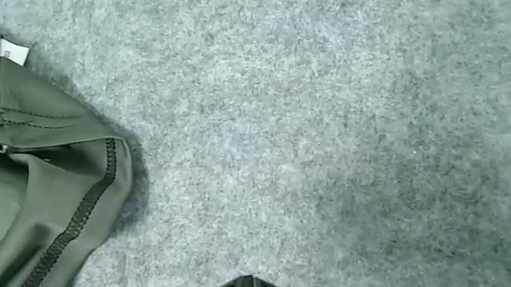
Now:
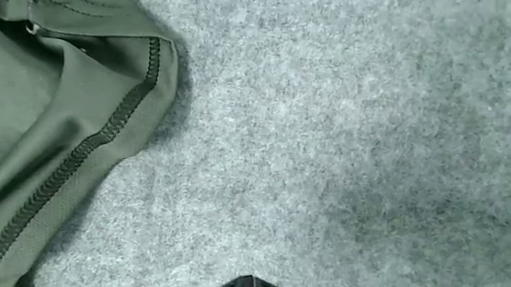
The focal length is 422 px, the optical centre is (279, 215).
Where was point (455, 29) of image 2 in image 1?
[371, 87]
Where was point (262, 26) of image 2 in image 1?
[203, 112]
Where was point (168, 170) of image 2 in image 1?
[137, 252]
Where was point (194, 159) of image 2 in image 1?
[158, 238]
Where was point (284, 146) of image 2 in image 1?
[237, 214]
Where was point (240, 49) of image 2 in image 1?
[186, 134]
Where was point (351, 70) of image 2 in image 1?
[286, 137]
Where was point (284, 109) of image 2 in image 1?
[232, 181]
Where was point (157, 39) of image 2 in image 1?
[112, 139]
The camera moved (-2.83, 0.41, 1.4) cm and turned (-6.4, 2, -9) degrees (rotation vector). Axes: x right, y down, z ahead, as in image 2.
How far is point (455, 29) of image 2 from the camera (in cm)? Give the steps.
Match in image 1: (371, 87)
Lens distortion: small
Without the rotation = (371, 87) rotated by (6.4, -2, 9) degrees = (382, 51)
Parallax in x = 382 - 455 = -73 px
Pixels from centre = 382 - 279 = 103 px
Depth = (focal length · move right - pixels from centre · move ahead) / parallax = (422 · (-2.83) - 103 · 1.4) / (-73) = (-1194.26 - 144.2) / (-73) = -1338.46 / (-73) = 18.3 cm
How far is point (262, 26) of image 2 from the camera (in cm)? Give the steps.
Match in image 1: (203, 112)
Lens distortion: small
Without the rotation = (203, 112) rotated by (6.4, -2, 9) degrees = (206, 47)
Parallax in x = 206 - 262 = -56 px
Pixels from centre = 206 - 279 = -73 px
Depth = (focal length · move right - pixels from centre · move ahead) / parallax = (422 · (-2.83) - (-73) · 1.4) / (-56) = (-1194.26 - (-102.2)) / (-56) = -1092.06 / (-56) = 19.5 cm
